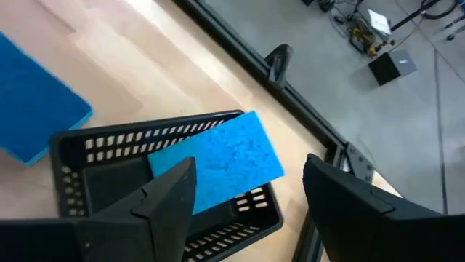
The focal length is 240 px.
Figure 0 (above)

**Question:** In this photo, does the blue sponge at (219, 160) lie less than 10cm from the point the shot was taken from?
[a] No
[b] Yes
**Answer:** a

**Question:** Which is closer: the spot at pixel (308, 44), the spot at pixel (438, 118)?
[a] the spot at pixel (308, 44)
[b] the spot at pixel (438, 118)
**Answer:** a

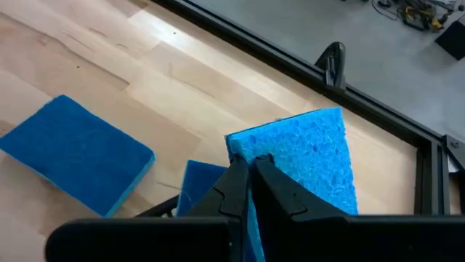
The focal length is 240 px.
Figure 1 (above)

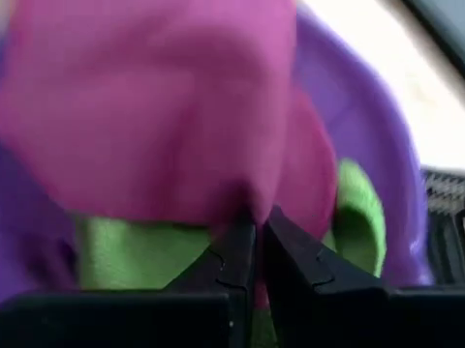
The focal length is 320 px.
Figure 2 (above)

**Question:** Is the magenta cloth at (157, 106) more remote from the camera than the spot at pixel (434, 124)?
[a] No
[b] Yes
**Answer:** a

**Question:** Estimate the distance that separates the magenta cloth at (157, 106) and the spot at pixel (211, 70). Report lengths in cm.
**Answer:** 2.5cm

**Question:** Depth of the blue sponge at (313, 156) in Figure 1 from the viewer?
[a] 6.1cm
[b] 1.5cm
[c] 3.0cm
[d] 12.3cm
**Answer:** d

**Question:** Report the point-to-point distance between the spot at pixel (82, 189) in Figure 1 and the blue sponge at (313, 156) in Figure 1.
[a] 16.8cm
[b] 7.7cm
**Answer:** a

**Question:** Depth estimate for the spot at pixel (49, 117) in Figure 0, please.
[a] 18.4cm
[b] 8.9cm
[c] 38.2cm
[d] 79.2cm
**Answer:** a

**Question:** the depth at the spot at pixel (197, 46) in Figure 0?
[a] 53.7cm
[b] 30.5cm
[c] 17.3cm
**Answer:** b

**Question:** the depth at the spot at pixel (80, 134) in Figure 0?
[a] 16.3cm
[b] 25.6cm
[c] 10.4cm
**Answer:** a

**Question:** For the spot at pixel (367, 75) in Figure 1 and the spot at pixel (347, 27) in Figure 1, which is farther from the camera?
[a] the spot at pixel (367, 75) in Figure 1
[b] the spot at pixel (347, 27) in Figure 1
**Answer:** b

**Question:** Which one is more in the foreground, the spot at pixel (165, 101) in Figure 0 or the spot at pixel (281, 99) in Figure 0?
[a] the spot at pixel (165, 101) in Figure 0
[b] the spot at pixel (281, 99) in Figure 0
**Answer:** a

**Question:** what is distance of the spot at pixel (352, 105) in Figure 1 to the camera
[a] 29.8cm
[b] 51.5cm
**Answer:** a

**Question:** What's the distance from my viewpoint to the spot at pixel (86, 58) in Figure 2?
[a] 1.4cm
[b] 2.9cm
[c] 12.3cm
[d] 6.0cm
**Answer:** c

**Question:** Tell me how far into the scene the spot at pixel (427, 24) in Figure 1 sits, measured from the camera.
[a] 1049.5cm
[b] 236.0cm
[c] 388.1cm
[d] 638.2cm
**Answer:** b

